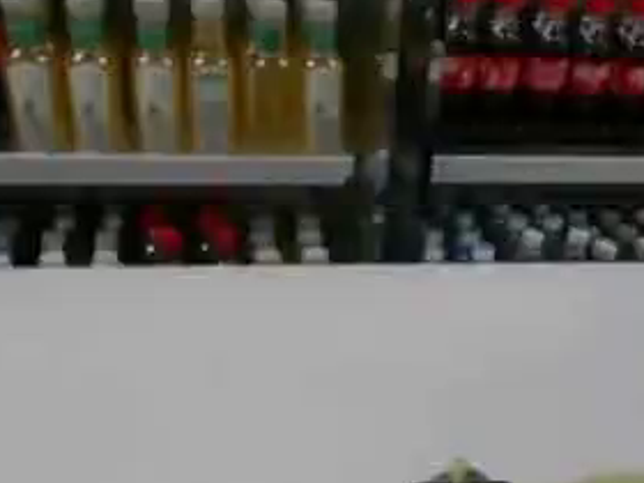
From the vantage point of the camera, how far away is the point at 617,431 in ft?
1.292

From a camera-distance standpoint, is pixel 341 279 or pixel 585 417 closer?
pixel 585 417

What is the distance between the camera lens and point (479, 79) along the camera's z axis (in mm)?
1074

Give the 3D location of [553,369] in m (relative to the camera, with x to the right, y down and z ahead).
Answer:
(0.143, 0.079, 0.452)

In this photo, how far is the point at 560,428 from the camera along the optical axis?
0.395m

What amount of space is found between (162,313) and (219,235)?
1.951ft

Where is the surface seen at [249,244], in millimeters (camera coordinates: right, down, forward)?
(-104, 8, 1157)

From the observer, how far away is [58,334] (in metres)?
0.470

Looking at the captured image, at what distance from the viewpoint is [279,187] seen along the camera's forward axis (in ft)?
4.049

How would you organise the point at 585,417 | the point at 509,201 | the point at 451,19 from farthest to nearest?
the point at 509,201, the point at 451,19, the point at 585,417

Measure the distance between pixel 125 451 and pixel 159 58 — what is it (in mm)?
719

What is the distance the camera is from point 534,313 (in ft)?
1.704

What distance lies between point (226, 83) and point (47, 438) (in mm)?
706

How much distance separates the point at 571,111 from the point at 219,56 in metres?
0.512

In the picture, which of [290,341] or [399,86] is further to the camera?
[399,86]

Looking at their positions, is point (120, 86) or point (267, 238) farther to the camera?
point (267, 238)

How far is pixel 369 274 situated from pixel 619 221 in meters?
0.896

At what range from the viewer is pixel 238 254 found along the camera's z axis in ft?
3.595

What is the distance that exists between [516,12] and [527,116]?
0.146 m

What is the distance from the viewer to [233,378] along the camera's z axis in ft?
1.414

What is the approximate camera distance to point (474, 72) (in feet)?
3.505

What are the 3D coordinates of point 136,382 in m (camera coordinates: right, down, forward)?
(-0.100, 0.078, 0.426)

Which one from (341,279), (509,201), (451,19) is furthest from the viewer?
(509,201)
